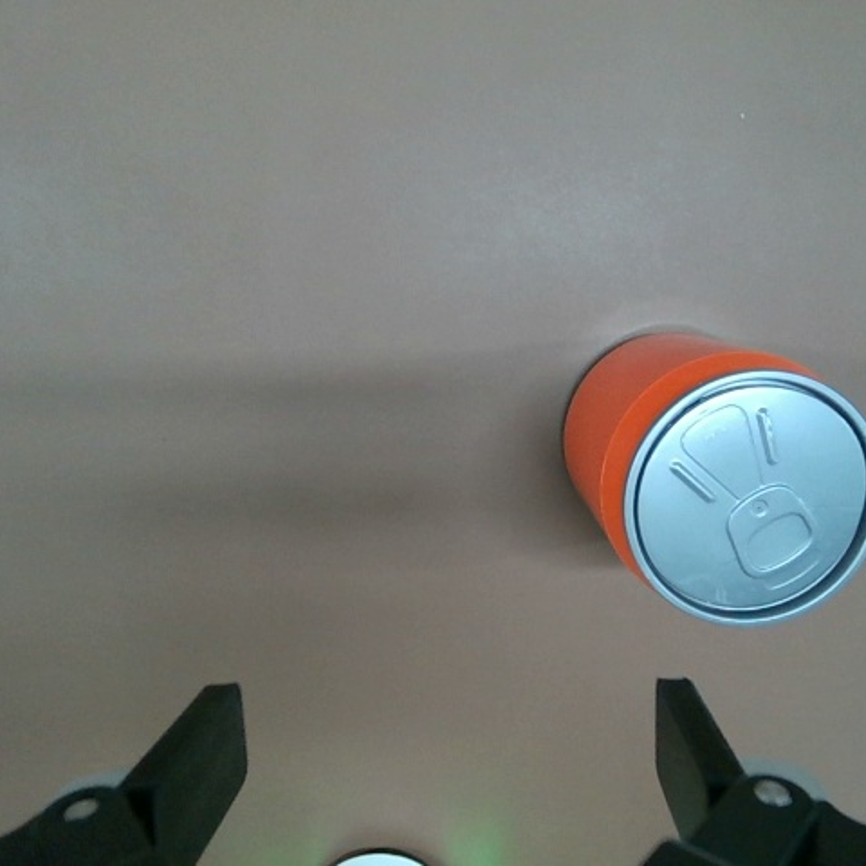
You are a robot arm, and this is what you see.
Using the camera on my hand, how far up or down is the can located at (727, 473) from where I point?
Up: 0.3 inches

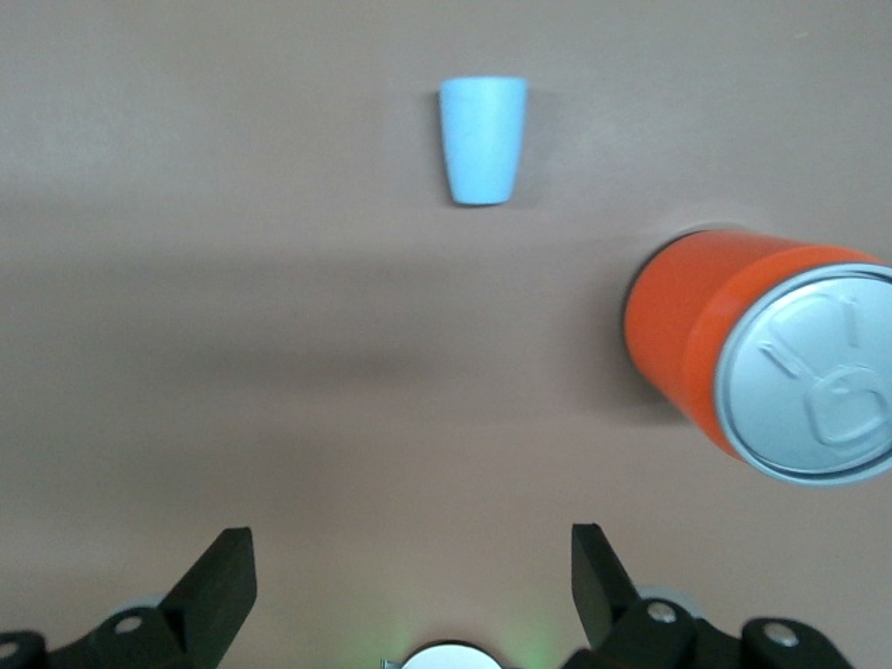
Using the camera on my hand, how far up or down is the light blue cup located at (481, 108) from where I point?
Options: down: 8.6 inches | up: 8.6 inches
up: 8.6 inches

